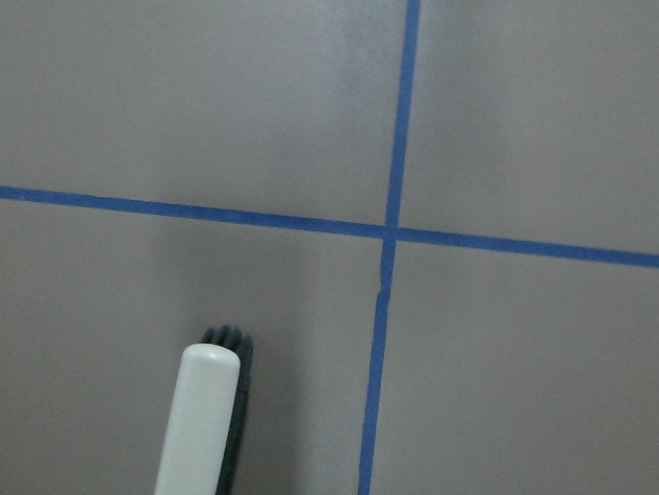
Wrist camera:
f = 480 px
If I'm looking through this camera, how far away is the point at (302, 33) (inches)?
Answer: 14.5 inches
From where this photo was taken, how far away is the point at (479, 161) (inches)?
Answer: 14.2 inches
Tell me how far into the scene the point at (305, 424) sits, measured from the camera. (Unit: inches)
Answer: 14.4 inches
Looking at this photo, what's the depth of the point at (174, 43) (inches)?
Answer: 14.7 inches
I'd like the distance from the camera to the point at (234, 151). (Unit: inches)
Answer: 14.6 inches
